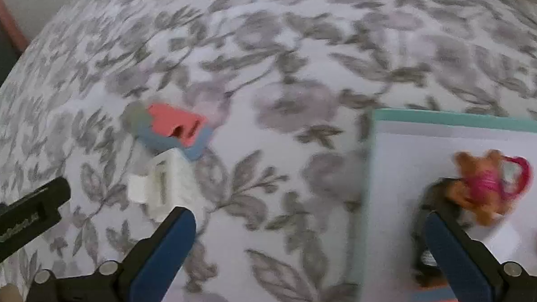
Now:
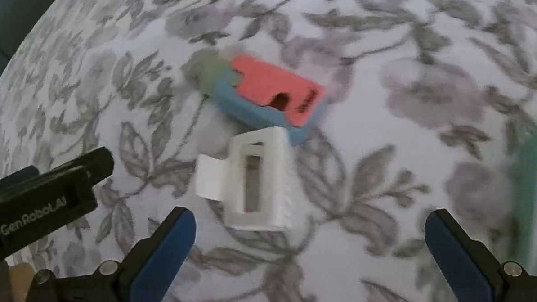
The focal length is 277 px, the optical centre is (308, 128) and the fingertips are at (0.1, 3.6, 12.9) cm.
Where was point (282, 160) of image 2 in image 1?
[176, 170]
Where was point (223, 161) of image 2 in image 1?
[144, 178]
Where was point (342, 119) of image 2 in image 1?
[223, 137]
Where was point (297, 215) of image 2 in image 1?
[197, 209]
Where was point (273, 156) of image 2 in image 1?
[170, 168]
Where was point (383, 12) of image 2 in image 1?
[257, 49]
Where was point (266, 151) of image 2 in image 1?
[167, 166]
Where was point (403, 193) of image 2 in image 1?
[269, 183]
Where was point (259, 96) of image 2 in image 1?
[165, 130]
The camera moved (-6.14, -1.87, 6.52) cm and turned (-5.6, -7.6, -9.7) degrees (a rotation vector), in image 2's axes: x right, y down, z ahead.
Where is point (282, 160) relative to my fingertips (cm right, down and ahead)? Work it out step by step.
In image 1: (176, 170)
Lens distortion: too large to triangulate
Depth ≈ 13.4 cm
Right of the camera = (x − centre x) × depth / focal length = (282 − 308) × 13.4 / 277 = -1.3 cm
Down from the camera = (y − centre y) × depth / focal length = (160 − 128) × 13.4 / 277 = 1.5 cm
From the fingertips = (right, down, depth) − fingertips = (-1.3, 1.5, 13.4) − (0.1, 3.6, 12.9) = (-1.4, -2.1, 0.5) cm
Between the fingers? no
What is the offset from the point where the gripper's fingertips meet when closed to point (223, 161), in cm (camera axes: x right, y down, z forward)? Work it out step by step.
In image 1: (144, 178)
Lens distortion: too large to triangulate
Depth ≈ 14.6 cm
Right of the camera ≈ -4.7 cm
Down from the camera ≈ 1.8 cm
From the fingertips = (right, down, depth) − fingertips = (-4.7, 1.8, 14.6) − (0.1, 3.6, 12.9) = (-4.8, -1.8, 1.7) cm
Between the fingers? no
